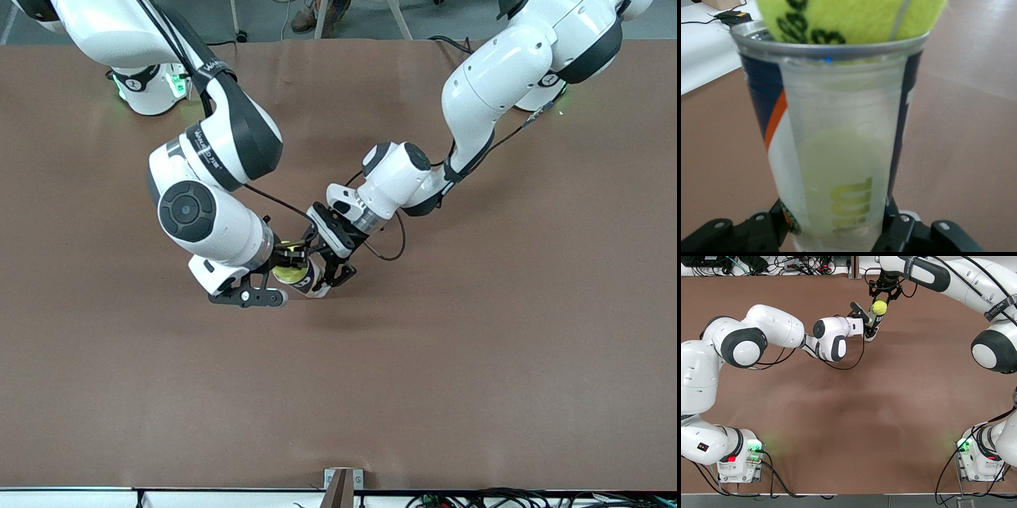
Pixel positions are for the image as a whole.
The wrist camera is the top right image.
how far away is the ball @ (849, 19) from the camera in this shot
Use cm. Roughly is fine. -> 7 cm
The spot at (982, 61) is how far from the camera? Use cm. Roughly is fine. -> 46 cm
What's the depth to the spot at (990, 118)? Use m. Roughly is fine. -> 0.33 m
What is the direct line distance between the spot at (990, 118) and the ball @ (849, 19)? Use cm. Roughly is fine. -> 35 cm
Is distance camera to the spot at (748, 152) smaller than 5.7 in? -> no
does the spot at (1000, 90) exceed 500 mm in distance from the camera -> no
